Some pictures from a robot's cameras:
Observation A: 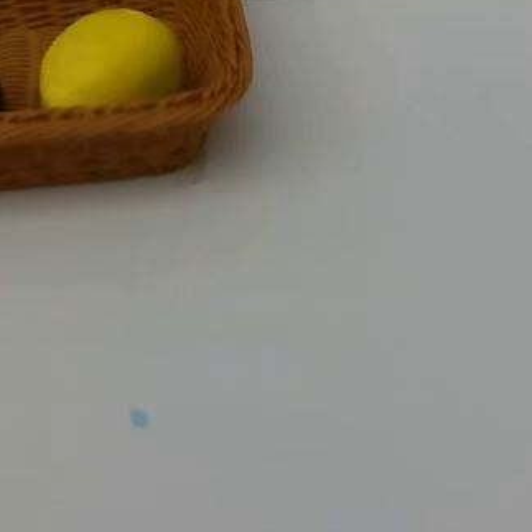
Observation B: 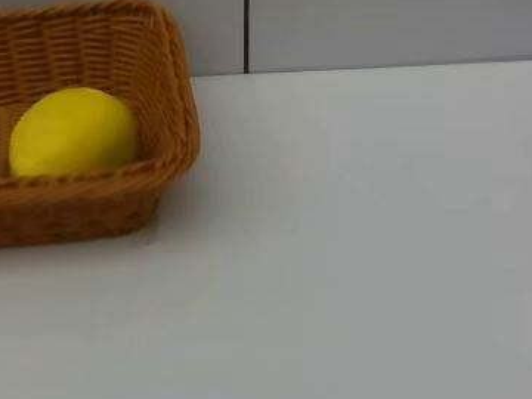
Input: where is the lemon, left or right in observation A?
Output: Left.
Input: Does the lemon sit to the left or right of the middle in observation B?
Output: Left.
